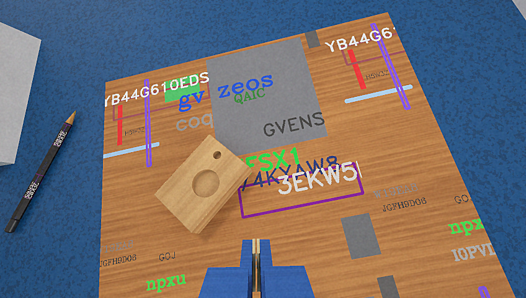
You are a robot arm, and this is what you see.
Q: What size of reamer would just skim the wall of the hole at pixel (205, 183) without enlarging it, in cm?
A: Roughly 2.2 centimeters.
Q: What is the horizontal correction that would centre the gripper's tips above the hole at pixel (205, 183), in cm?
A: Roughly 6.9 centimeters.
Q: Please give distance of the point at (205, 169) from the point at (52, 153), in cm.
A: Roughly 15.5 centimeters.
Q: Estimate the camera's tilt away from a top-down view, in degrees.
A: Roughly 21°.
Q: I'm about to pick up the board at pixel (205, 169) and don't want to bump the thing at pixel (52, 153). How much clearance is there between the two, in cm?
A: Roughly 11.8 centimeters.
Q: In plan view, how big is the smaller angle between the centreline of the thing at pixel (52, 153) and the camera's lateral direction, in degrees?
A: Roughly 73°.
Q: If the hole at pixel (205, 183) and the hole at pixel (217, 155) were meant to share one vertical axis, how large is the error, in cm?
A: Roughly 2.4 centimeters.
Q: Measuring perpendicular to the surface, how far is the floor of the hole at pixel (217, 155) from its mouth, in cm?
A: Roughly 0.5 centimeters.
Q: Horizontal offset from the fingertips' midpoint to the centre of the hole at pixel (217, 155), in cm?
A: Roughly 8.3 centimeters.
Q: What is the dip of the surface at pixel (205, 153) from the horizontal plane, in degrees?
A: Roughly 0°.
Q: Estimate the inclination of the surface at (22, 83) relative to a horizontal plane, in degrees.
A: Roughly 62°.
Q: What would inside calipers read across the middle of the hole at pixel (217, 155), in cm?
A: Roughly 0.7 centimeters.
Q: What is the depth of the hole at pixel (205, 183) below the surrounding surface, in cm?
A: Roughly 0.4 centimeters.
